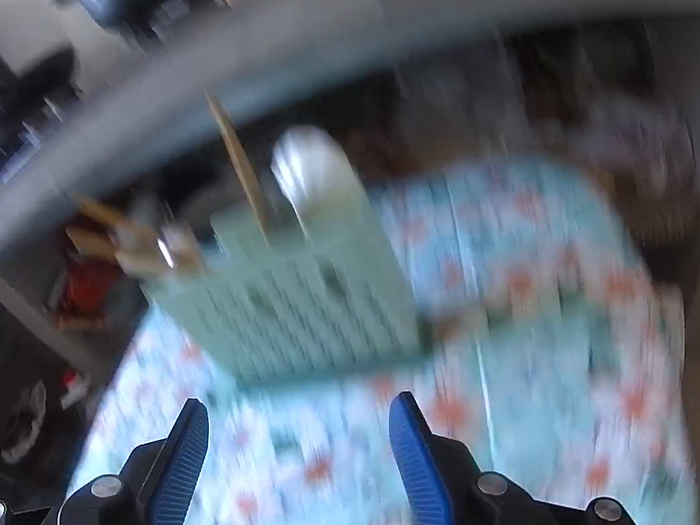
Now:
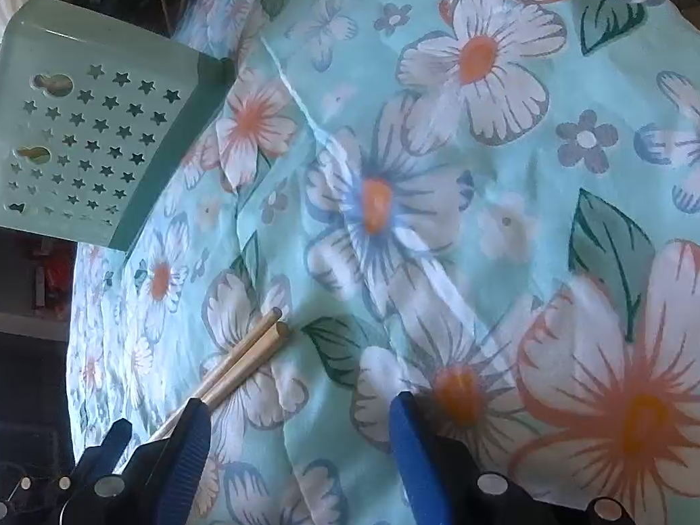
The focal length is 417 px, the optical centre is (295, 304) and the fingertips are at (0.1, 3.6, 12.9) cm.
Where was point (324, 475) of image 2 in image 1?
out of view
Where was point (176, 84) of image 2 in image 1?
[400, 330]
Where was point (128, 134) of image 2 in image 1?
[342, 342]
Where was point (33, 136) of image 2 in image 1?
[270, 287]
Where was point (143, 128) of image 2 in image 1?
[354, 345]
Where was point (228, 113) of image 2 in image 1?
[432, 389]
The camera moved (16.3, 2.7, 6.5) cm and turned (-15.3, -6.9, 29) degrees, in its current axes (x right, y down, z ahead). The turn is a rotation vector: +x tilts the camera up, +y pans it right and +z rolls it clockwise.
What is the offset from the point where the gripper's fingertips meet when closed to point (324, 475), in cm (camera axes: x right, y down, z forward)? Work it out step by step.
Match in image 1: out of view, so can't triangulate
Estimated depth ≈ 12.5 cm
Right of the camera ≈ 0.9 cm
Down from the camera ≈ 5.5 cm
From the fingertips = (right, down, depth) - fingertips = (0.9, 5.5, 12.5) - (0.1, 3.6, 12.9) = (0.8, 1.9, -0.4) cm
Between the fingers? maybe
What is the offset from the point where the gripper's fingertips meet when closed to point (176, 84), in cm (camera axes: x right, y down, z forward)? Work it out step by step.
Match in image 1: (400, 330)
Lens distortion: too large to triangulate
Estimated depth ≈ 20.9 cm
Right of the camera ≈ -6.9 cm
Down from the camera ≈ -12.7 cm
From the fingertips = (right, down, depth) - fingertips = (-6.9, -12.7, 20.9) - (0.1, 3.6, 12.9) = (-7.0, -16.3, 8.0) cm
Between the fingers? no
